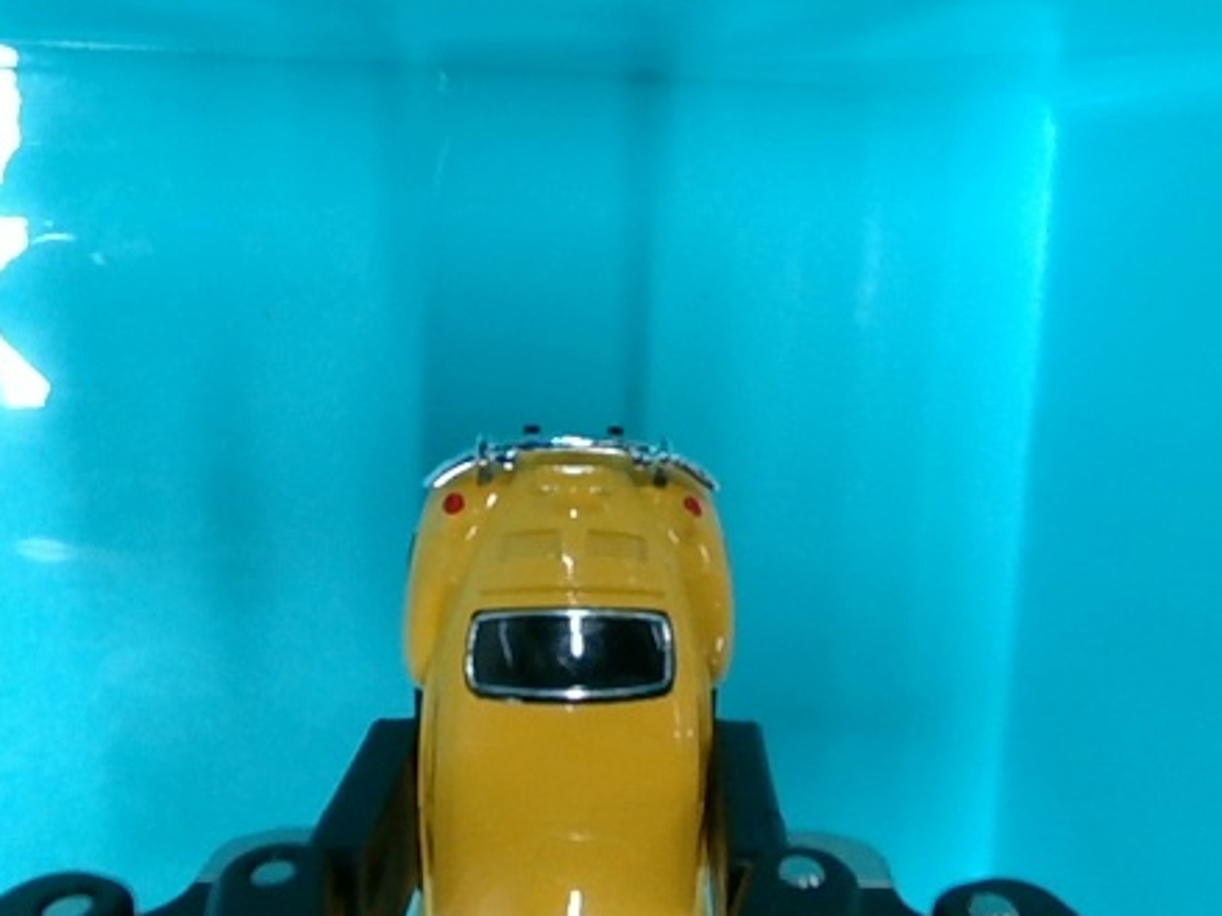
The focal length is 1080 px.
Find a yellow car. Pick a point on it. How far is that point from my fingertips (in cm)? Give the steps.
Where the fingertips would meet: pixel (564, 782), depth ≈ 16.4 cm
Yellow car: pixel (563, 767), depth ≈ 12.8 cm
Forward = object depth − fingertip depth = 12.8 − 16.4 = -3.6 cm
Right of the fingertips ≈ 0.2 cm
Down from the fingertips ≈ -1.5 cm
Straight-line distance = √(forward² + right² + down²) = √((-3.6)² + 0.2² + (-1.5)²) = 3.9 cm
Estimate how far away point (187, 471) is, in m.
0.206
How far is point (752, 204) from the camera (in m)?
0.236
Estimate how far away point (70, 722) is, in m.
0.205
